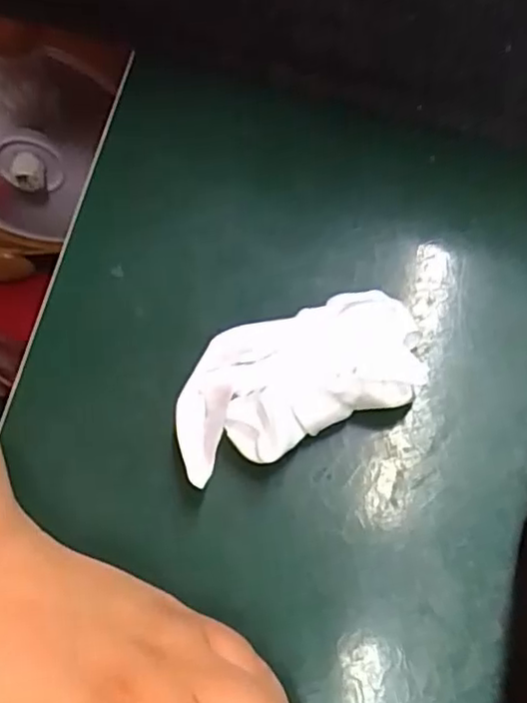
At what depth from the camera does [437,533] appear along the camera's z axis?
0.737 ft

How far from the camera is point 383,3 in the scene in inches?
9.94

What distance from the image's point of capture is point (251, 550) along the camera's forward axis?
0.226 meters

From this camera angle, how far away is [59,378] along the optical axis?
26.0 centimetres

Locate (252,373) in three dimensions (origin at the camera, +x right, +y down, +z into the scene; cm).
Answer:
(-0.4, 0.8, 22.6)

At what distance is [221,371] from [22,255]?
418mm

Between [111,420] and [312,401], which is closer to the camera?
[312,401]

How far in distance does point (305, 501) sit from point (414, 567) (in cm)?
4.4

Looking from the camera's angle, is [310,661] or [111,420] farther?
[111,420]

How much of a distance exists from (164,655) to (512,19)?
23.1cm

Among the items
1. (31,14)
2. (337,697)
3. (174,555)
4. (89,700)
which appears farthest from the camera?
(31,14)

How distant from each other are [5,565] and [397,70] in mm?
226

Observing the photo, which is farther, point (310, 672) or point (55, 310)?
point (55, 310)

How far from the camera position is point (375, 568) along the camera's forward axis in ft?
0.729

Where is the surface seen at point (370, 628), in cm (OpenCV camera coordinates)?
(3.6, 9.3, 21.3)

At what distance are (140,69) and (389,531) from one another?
22.2 centimetres

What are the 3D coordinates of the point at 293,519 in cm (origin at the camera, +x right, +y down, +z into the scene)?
(1.1, 6.0, 23.0)

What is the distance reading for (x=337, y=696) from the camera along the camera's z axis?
205 millimetres

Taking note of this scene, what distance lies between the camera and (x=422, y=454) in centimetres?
23.7

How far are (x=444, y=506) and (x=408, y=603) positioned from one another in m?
0.036

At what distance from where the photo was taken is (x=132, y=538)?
0.230 m

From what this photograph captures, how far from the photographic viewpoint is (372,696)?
205 mm

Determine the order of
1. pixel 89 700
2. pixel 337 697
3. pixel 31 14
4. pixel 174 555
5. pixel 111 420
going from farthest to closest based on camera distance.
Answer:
pixel 31 14, pixel 111 420, pixel 174 555, pixel 337 697, pixel 89 700
